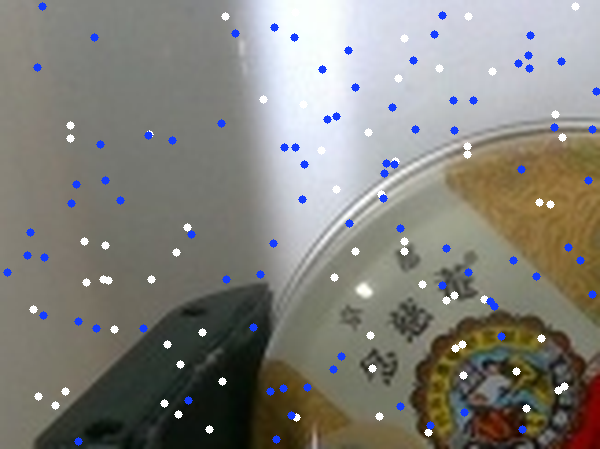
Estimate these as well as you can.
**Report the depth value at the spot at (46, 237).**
0.155 m.

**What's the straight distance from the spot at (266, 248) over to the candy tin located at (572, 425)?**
0.081 m.

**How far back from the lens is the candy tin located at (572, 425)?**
0.075 m.

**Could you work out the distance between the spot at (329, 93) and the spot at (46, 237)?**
0.057 m.

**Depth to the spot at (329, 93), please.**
0.139 m.

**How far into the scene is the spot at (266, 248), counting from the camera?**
0.147 m.

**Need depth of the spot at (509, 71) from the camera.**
0.133 m.

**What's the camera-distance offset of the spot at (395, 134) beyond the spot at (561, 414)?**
0.064 m.

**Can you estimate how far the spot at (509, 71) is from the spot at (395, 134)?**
0.022 m.

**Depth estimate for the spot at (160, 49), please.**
0.142 m.

